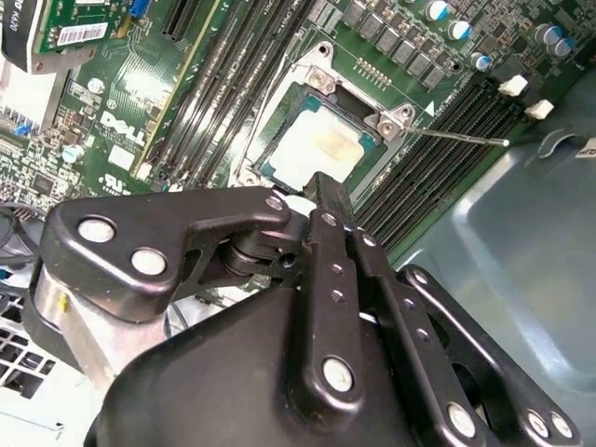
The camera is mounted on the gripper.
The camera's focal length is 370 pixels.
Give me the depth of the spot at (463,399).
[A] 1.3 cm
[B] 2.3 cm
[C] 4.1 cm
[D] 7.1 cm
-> D
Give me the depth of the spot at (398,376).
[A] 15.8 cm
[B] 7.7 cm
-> B
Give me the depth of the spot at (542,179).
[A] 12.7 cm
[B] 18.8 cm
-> B
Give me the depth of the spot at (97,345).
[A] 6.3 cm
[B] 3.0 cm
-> A
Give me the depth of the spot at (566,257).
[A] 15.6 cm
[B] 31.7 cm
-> A
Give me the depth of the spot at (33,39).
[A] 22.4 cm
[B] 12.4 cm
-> B
